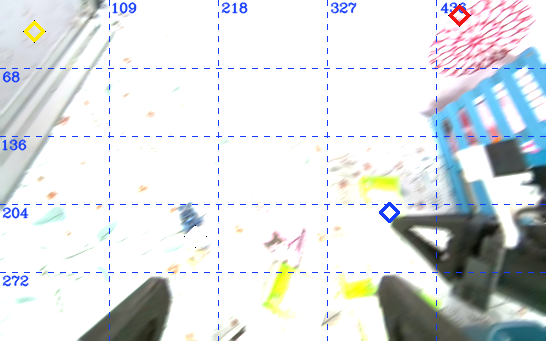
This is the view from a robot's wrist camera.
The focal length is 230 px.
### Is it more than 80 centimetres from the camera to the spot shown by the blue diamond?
No.

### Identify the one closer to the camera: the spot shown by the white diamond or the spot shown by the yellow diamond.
spot shown by the white diamond

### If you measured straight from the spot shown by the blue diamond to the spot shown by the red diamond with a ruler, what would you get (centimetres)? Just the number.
38.9

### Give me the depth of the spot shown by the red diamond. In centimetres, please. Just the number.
41.0

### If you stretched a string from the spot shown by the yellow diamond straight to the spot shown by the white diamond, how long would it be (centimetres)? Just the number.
39.3

